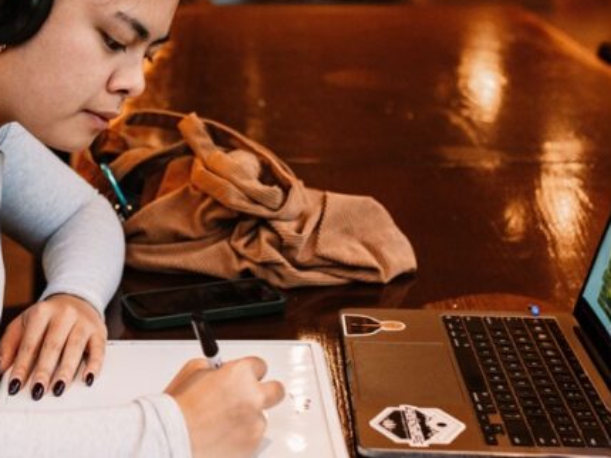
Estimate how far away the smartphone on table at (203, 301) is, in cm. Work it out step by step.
Endpoints: (121, 315), (284, 294)
Physical size ≈ 17.5 cm
Size in the image = √((284 − 121)² + (315 − 294)²) = 164 px
Focal length ≈ 1470 px
Distance = focal length × physical size / size in the image = 1470 × 17.5 / 164 = 156.9 cm
